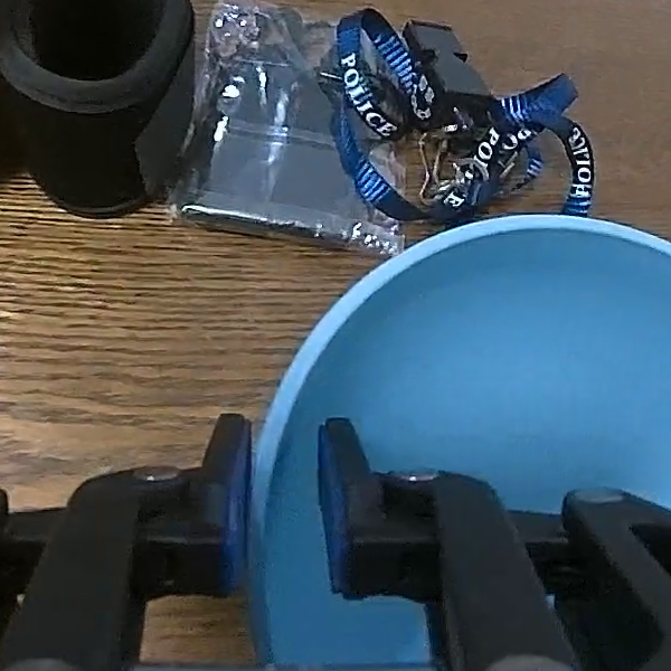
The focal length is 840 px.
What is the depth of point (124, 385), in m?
0.238
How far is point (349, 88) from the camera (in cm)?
27.8
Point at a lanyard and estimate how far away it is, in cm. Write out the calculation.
Pixel: (488, 129)
Edges: (336, 114), (573, 120)
Size in the image = sqrt((573 - 336)**2 + (120 - 114)**2) = 237 px
Physical size ~ 8.1 cm
Depth = focal length * physical size / size in the image = 840 * 8.1 / 237 = 28.7 cm
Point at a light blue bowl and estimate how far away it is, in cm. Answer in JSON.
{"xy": [544, 356], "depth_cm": 19.2}
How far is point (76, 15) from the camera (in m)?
0.245
